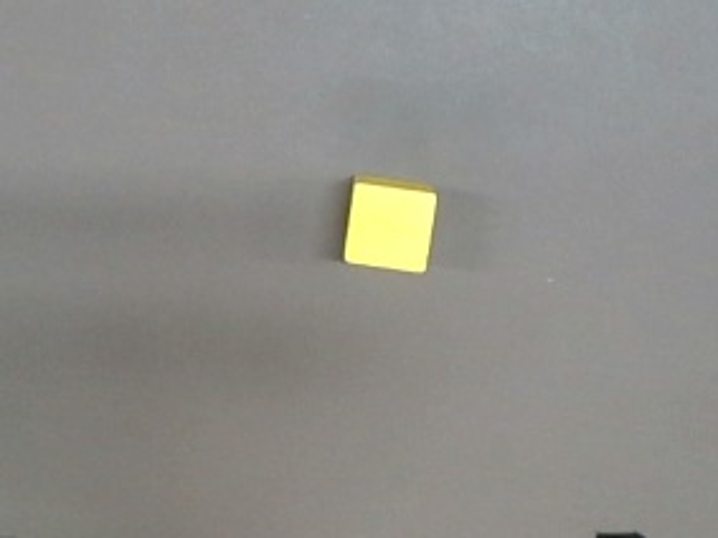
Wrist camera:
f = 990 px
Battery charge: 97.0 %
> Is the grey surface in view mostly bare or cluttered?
Mostly bare
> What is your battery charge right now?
My battery charge is 97.0 %.
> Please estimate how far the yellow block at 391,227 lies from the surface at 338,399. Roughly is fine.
roughly 5 inches
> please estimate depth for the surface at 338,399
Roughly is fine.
roughly 26 inches
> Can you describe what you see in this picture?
A single yellow block sits on a plain grey surface, with a bit of something dark just showing at the bottom edge.
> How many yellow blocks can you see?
I can see one yellow block.
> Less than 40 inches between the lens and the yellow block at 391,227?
yep
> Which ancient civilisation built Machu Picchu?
The Inca
